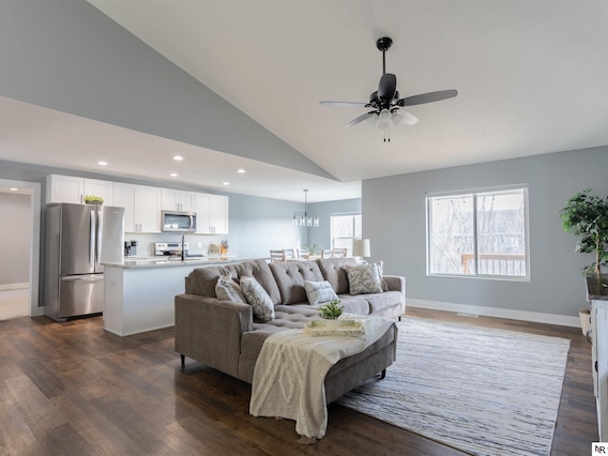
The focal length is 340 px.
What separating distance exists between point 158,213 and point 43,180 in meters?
1.90

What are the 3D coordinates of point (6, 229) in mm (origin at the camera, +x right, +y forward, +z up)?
(-6965, 7782, -38)

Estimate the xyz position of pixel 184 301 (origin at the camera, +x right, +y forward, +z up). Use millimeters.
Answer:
(-1136, 3174, -697)

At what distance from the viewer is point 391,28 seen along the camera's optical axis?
3.10 meters

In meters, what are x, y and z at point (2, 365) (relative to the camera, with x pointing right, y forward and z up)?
(-2.89, 3.18, -1.32)

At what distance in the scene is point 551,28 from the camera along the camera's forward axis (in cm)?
284

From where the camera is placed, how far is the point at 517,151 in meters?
4.97

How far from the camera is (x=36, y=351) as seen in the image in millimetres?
3584

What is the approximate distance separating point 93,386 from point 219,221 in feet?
17.5

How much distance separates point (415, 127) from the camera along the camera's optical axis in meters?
4.66

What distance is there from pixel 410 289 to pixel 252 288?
401cm

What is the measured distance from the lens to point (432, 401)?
8.31ft

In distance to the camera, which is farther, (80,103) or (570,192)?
(570,192)

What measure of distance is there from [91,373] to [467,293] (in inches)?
209

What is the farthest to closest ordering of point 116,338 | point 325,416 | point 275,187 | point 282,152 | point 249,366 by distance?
1. point 275,187
2. point 282,152
3. point 116,338
4. point 249,366
5. point 325,416

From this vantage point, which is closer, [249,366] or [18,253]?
[249,366]

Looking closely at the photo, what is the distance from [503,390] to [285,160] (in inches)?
168

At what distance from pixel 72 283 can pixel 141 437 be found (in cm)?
394

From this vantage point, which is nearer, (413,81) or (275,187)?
(413,81)

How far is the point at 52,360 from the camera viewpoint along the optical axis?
11.0ft

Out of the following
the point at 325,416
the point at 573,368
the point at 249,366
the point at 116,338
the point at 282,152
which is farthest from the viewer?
the point at 282,152

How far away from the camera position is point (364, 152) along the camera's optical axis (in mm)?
5538

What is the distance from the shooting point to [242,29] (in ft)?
11.4
